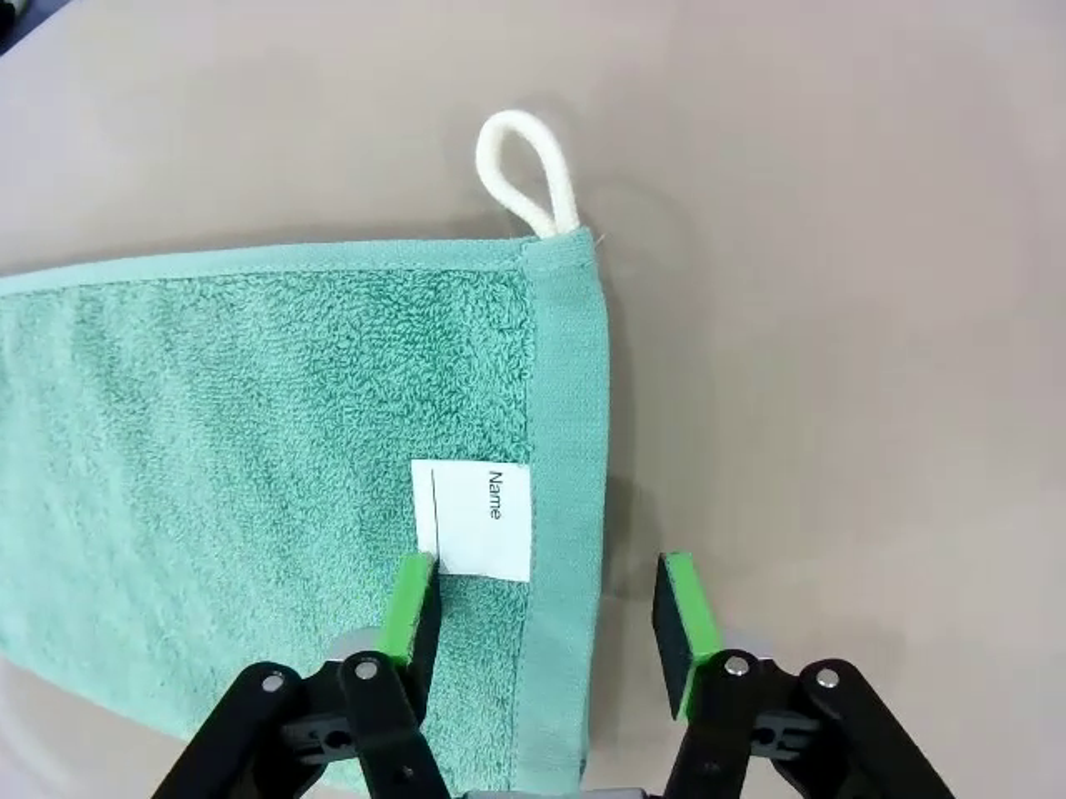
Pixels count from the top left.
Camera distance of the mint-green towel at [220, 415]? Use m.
0.153m
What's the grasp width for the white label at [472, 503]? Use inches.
1.1in
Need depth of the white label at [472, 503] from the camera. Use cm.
14.2cm
